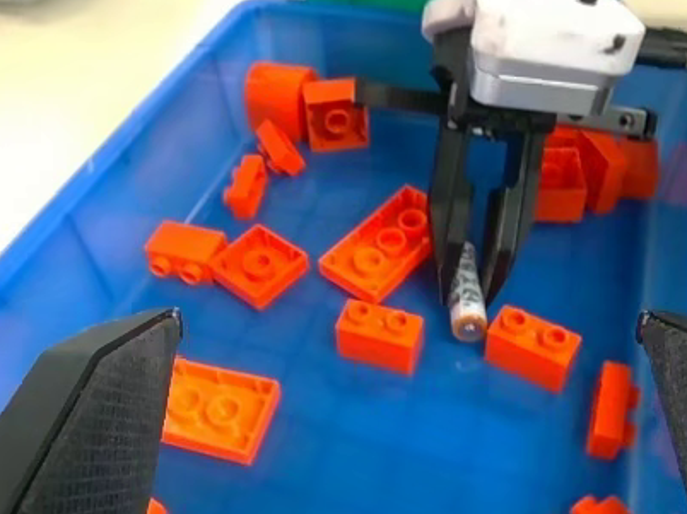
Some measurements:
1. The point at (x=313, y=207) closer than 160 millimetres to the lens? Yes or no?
No
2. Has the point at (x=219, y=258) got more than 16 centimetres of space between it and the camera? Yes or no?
Yes
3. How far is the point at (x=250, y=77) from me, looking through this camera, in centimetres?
34.7 centimetres
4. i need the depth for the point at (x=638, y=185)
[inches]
11.5 inches
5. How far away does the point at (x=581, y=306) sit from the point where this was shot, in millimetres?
267 millimetres
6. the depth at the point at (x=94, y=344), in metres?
0.080 metres
